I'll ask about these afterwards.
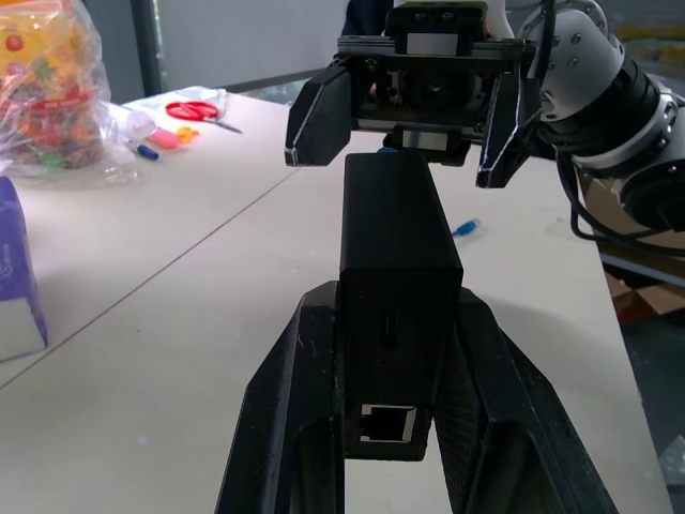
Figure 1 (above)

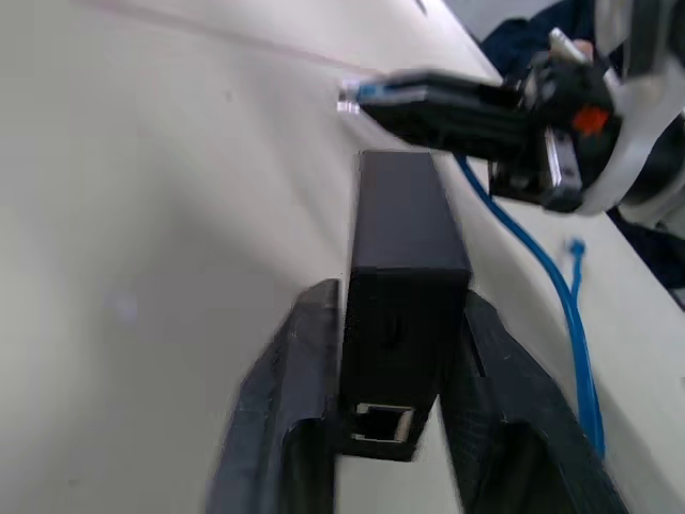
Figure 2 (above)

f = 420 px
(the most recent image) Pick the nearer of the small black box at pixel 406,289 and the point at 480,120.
The small black box at pixel 406,289 is the nearer one.
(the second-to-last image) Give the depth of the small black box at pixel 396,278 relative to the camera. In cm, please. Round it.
Roughly 7 cm from the viewpoint.
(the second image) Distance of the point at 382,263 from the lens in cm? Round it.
Maybe 7 cm.
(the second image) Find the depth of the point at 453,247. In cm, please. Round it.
Roughly 7 cm from the viewpoint.
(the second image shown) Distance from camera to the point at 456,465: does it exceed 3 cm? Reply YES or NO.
YES.
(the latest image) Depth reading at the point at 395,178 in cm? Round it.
It's roughly 9 cm from the lens.
